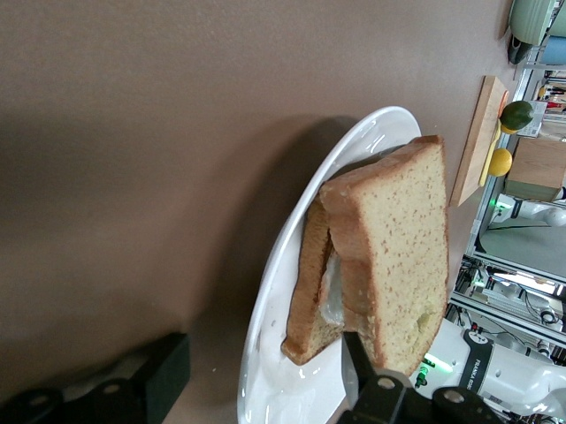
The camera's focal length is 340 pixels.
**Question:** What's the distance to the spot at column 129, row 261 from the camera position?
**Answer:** 11.3 cm

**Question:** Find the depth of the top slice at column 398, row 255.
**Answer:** 18.7 cm

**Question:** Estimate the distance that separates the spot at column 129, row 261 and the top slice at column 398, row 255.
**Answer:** 13.5 cm

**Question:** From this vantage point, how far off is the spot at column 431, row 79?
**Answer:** 33.1 cm

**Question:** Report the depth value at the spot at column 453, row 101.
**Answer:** 43.4 cm

